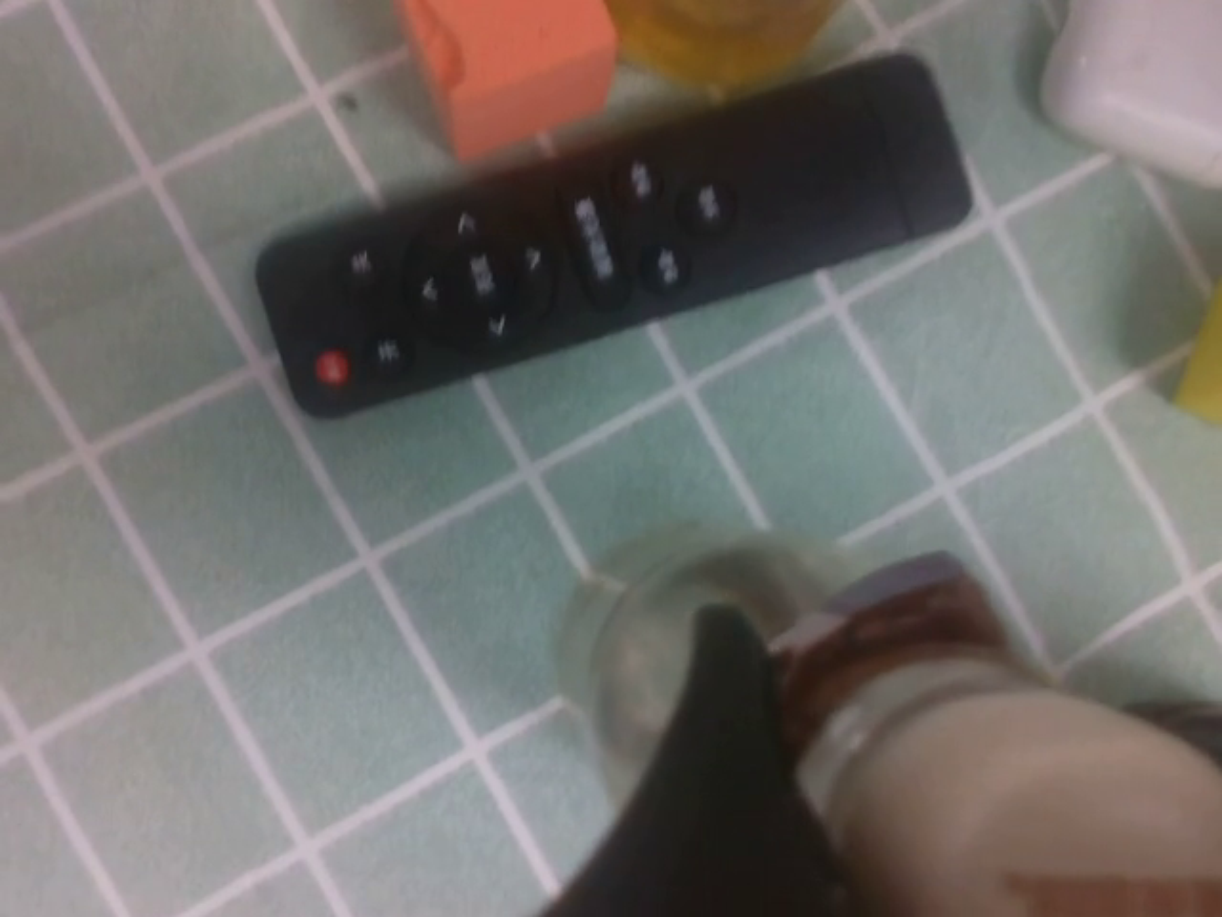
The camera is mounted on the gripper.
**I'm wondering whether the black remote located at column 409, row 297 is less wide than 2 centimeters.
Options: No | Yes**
No

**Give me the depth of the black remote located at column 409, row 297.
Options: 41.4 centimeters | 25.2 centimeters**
25.2 centimeters

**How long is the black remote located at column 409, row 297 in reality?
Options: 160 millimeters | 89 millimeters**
160 millimeters

